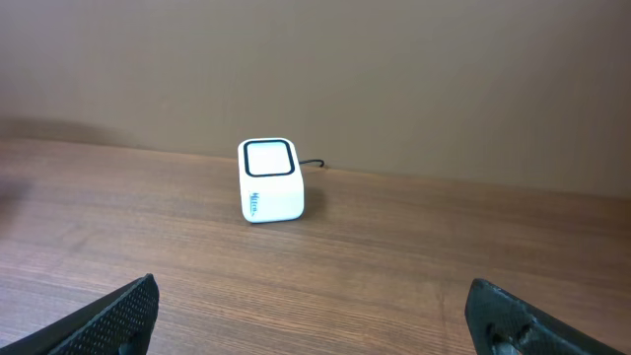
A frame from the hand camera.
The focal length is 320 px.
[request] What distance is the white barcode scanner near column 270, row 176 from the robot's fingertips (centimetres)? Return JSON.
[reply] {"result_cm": 37.8}
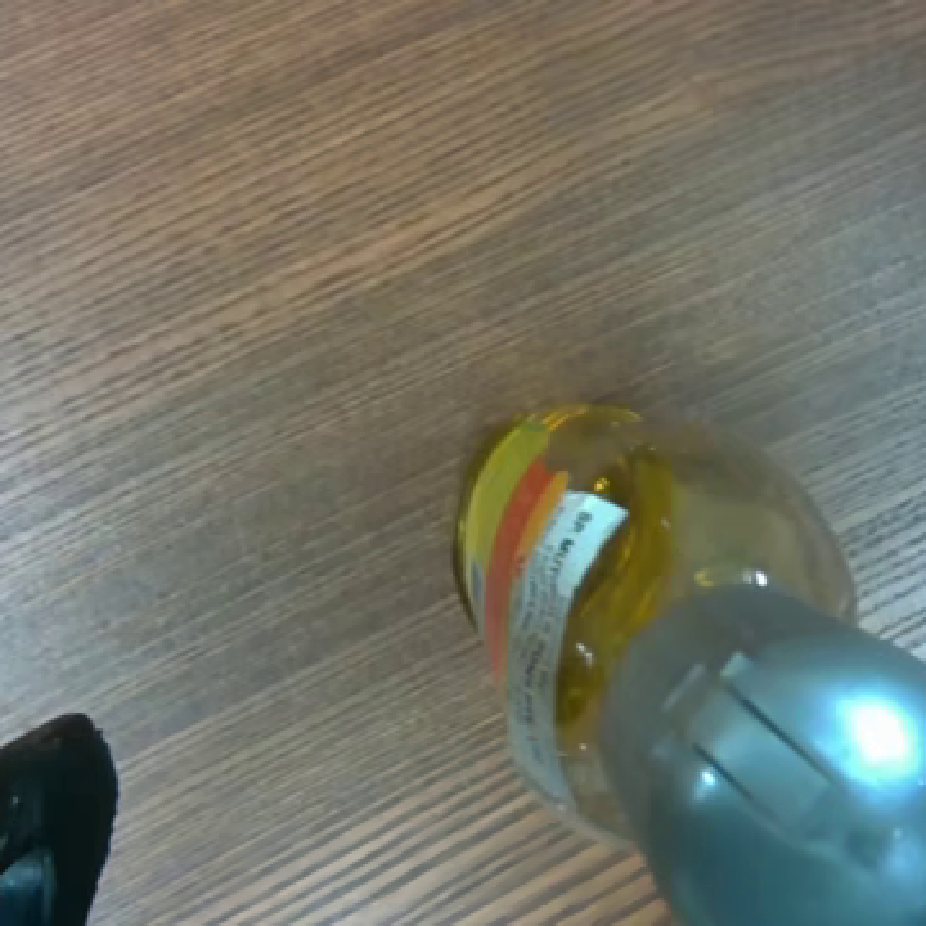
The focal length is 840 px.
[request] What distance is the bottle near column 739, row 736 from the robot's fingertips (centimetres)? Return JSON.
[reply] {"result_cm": 3.4}
